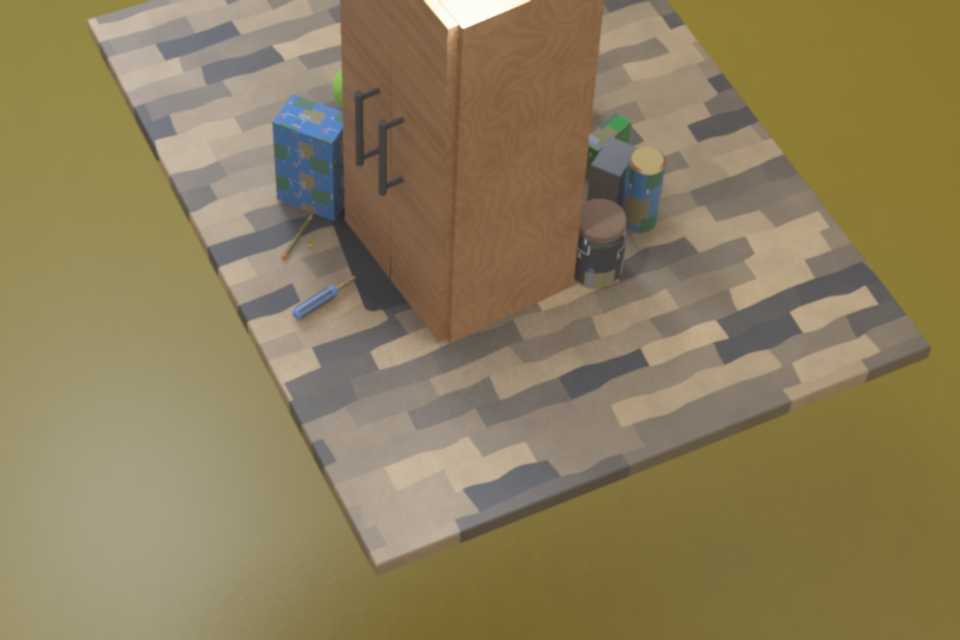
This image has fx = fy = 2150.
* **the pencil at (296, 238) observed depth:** 10.1 feet
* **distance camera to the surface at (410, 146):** 9.0 feet
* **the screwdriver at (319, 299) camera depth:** 9.8 feet
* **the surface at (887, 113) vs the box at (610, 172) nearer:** the box at (610, 172)
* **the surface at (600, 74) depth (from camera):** 10.8 feet
